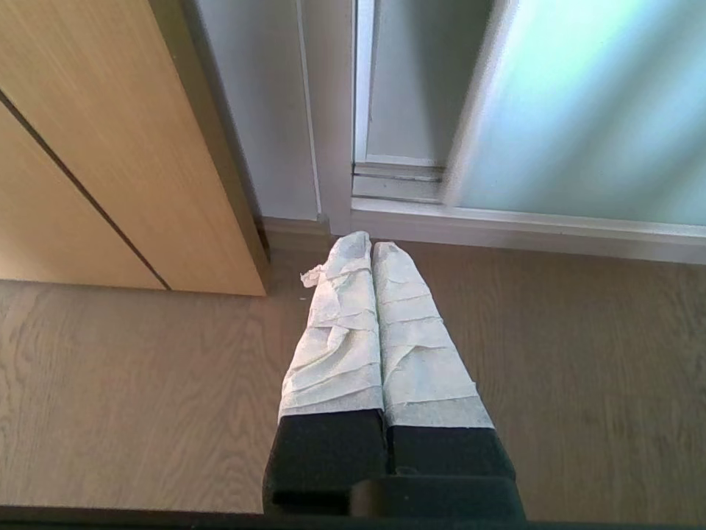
Prompt: Checking: how far is the tan panel near (68, 108) from the wooden floor near (70, 383)? Answer in centimeters. Roughly is fine. Tell me briefly.
Response: About 44 centimetres, straight-line.

Prompt: From the point at (212, 269), how far is the point at (510, 68)? Answer in centimeters. Roughly is fine. Tell me briefly.
Response: Just about 41 centimetres.

Prompt: From the camera, how far is the tan panel near (68, 108)? Answer in centimeters. Roughly is fine. Tell me briefly.
Response: 36 centimetres or so.

Prompt: Check: the wooden floor near (70, 383) nearer than 100 centimetres to camera?
Response: yes

